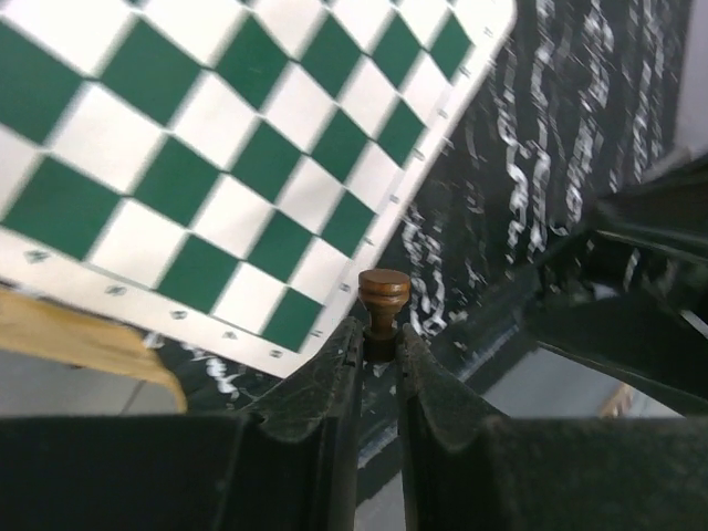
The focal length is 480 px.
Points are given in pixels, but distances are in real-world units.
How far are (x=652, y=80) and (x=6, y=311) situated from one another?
662 mm

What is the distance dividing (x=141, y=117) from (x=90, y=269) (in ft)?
0.250

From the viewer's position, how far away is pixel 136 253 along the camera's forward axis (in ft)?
0.814

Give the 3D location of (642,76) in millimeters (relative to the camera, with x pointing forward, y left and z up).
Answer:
(537, -338, 221)

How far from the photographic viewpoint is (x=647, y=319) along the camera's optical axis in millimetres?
193

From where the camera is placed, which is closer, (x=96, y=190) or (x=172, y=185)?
(x=96, y=190)

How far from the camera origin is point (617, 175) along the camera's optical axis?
0.568 meters

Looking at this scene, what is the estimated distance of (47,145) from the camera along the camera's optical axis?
0.213 m

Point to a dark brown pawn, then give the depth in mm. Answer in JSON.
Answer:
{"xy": [384, 289], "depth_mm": 151}

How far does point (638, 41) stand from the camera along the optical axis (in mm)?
509

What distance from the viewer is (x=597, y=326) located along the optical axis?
18.8 centimetres

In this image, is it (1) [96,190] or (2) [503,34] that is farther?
(2) [503,34]

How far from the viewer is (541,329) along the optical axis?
183 mm

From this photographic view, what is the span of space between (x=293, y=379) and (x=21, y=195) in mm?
183

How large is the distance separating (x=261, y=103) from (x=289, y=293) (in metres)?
0.117

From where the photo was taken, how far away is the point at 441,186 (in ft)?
1.231

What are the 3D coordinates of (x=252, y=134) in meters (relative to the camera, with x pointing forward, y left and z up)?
(0.268, 0.055, 0.072)

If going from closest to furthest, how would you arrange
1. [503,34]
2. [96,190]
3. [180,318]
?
[96,190] → [180,318] → [503,34]
